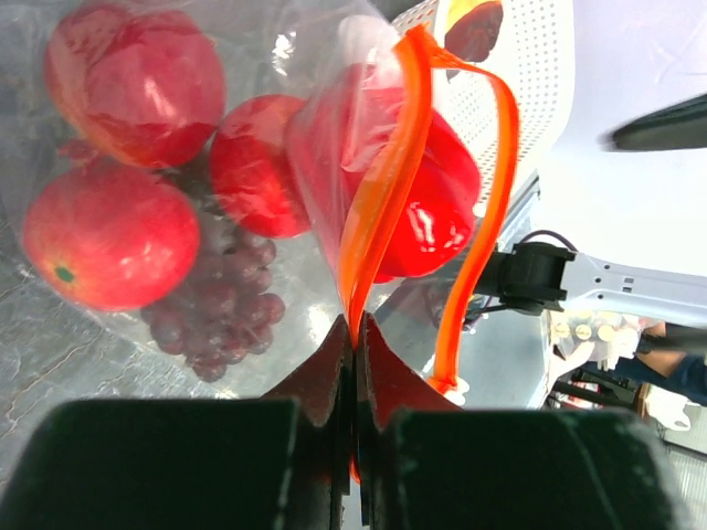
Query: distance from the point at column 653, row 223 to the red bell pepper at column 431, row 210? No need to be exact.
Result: Approximately 0.71 metres.
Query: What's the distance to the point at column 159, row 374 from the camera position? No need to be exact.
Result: Approximately 0.31 metres.
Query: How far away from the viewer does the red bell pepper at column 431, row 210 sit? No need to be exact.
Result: Approximately 0.17 metres.
